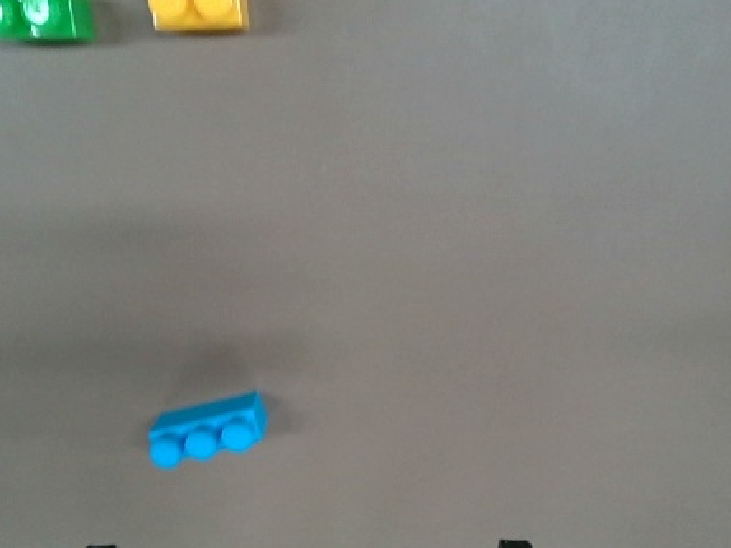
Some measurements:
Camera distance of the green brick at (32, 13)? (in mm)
427 mm
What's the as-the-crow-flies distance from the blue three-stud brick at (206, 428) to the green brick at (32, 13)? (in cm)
33.4 cm
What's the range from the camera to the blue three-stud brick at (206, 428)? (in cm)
54.0 cm
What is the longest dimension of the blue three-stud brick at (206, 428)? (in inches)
4.0 in
